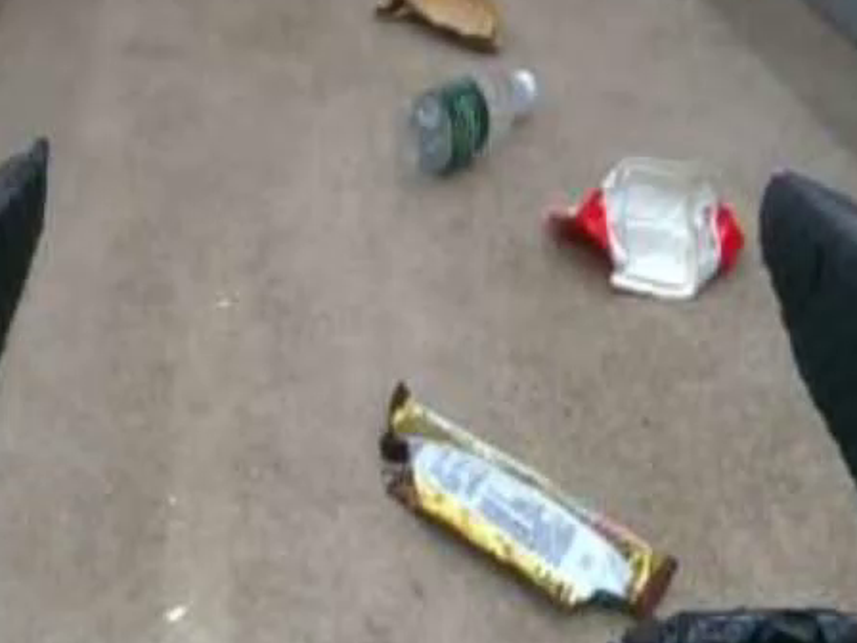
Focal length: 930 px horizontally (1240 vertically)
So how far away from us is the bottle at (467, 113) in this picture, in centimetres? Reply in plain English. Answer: In this image, the depth of the bottle at (467, 113) is roughly 90.7 centimetres.
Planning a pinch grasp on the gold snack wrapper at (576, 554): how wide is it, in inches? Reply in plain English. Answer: The real-world width of the gold snack wrapper at (576, 554) is close to 2.2 inches.
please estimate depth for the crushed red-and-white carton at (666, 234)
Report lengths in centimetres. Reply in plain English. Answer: From where the picture was taken, the crushed red-and-white carton at (666, 234) is about 77.6 centimetres away.
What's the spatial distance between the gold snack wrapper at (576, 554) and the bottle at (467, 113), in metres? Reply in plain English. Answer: The real-world distance between the gold snack wrapper at (576, 554) and the bottle at (467, 113) is approximately 0.409 metres.
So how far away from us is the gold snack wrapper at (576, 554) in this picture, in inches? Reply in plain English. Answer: From the lens, the gold snack wrapper at (576, 554) is about 22.2 inches away.
